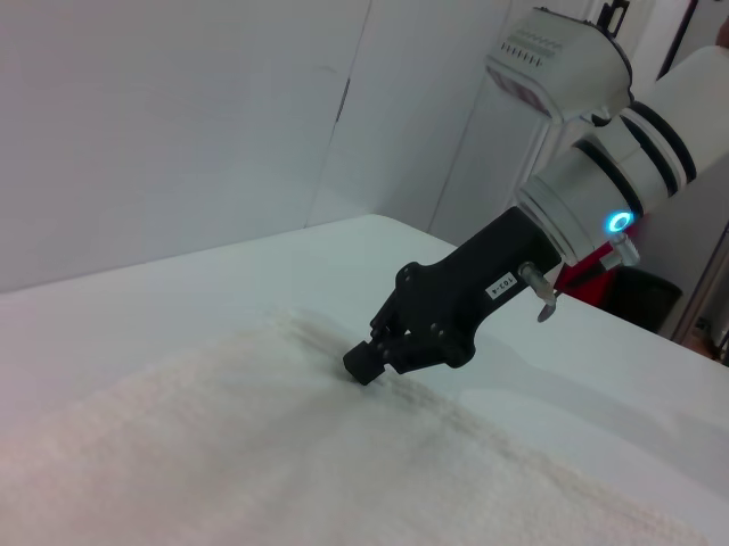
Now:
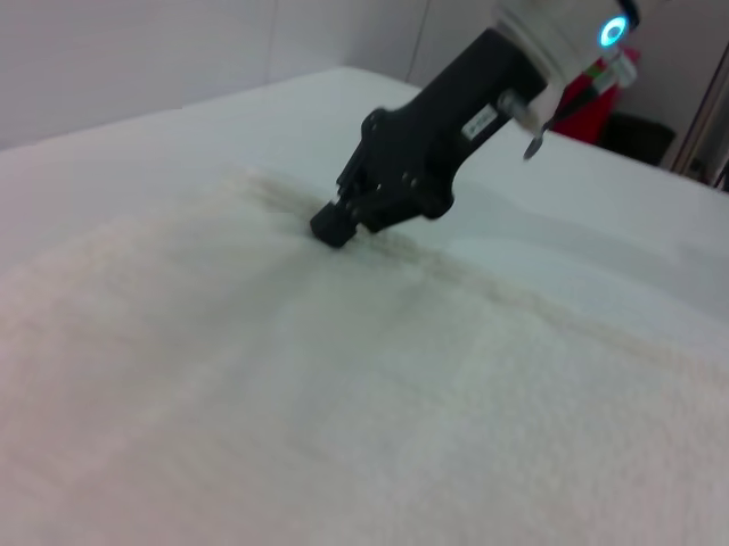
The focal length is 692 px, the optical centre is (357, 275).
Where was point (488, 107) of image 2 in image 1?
[509, 274]
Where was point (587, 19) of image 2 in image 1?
[596, 209]
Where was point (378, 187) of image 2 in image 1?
[407, 332]
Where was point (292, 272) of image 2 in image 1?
[323, 407]
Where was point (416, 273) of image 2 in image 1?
[436, 417]
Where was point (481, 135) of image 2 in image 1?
[502, 297]
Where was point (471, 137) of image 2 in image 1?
[493, 297]
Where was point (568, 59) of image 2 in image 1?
[580, 241]
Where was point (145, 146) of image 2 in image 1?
[195, 279]
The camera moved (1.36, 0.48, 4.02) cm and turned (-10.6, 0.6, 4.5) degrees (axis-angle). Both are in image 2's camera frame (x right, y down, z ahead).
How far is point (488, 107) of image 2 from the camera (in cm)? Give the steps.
Match in image 1: (509, 274)
Lens distortion: small
Without the rotation = (509, 274) rotated by (10.6, -0.6, -4.5) degrees = (499, 133)
Shift in y = 133 - 107 = 26 px
Pixels from centre = 133 - 275 = -142 px
Depth = (focal length * move down - pixels from centre * move ahead) / shift = (692 * 0.48 - (-142) * 4.02) / 26 = (332.16 - (-570.84)) / 26 = 903 / 26 = 34.7 cm
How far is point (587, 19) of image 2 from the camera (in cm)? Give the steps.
Match in image 1: (596, 209)
Lens distortion: small
Without the rotation = (596, 209) rotated by (10.6, -0.6, -4.5) degrees = (586, 57)
Shift in y = 57 - 19 = 38 px
Pixels from centre = 57 - 275 = -218 px
Depth = (focal length * move down - pixels from centre * move ahead) / shift = (692 * 0.48 - (-218) * 4.02) / 38 = (332.16 - (-876.36)) / 38 = 1208.52 / 38 = 31.8 cm
